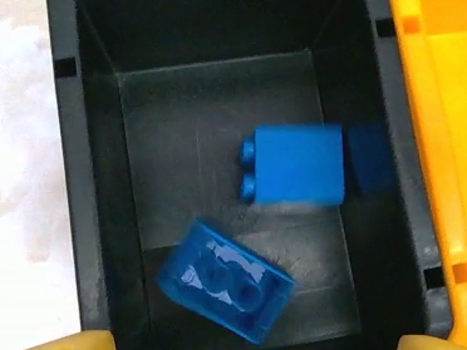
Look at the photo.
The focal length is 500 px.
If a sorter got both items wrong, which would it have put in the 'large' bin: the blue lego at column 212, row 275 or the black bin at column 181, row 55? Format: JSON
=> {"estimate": "the blue lego"}
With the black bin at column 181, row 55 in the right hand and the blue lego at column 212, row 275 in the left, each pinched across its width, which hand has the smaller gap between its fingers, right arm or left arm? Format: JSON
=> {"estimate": "left arm"}
